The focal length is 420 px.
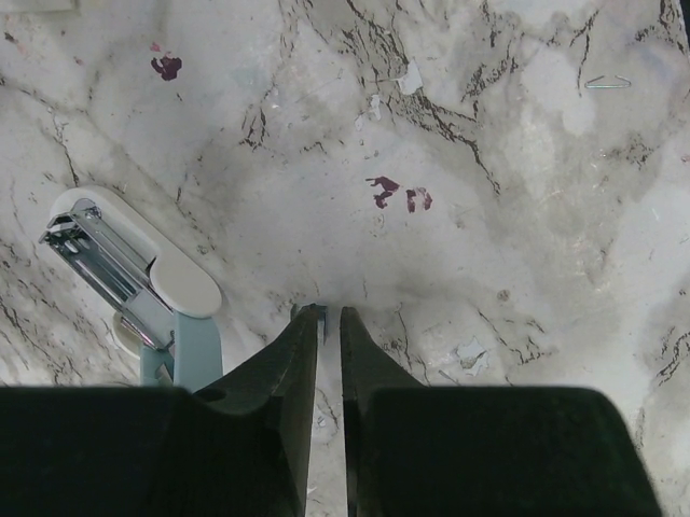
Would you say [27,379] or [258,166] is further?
[27,379]

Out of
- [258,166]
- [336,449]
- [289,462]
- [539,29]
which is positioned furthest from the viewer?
[336,449]

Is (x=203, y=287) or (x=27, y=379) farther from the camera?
(x=27, y=379)

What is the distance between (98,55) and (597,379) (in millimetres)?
202

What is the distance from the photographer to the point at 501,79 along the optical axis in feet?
0.406

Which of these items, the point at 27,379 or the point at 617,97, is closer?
the point at 617,97

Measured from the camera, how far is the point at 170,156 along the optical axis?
0.466ft

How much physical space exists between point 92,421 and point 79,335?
164mm

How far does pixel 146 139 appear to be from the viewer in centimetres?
14.1

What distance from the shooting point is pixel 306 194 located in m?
0.141

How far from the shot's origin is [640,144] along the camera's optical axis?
125mm

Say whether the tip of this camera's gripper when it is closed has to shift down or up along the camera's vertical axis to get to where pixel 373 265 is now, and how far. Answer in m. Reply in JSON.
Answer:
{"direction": "up", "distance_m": 0.018}

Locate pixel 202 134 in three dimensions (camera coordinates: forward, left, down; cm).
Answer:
(13.9, 4.8, -4.3)

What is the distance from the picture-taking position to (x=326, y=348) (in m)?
0.158

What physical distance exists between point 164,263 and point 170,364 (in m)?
0.033

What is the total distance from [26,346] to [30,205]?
62 millimetres

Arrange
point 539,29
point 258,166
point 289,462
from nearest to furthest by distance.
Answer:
point 289,462 → point 539,29 → point 258,166

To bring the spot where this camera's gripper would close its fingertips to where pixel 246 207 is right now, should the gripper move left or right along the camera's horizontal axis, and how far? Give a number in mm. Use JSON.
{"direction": "left", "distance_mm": 28}

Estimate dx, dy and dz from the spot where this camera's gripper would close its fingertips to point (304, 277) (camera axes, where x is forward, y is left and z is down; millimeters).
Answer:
(1, 9, -14)

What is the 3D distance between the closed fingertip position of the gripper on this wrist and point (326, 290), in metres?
0.010

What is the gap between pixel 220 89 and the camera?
0.134m

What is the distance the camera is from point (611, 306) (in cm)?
14.1

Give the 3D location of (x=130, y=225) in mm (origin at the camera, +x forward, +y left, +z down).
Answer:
(143, 74, -13)

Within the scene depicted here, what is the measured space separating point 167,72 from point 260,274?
0.072m

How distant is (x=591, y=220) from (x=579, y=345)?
0.146 ft

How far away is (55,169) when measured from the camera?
0.486 ft

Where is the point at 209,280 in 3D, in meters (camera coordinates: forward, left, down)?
(0.150, 0.049, 0.006)
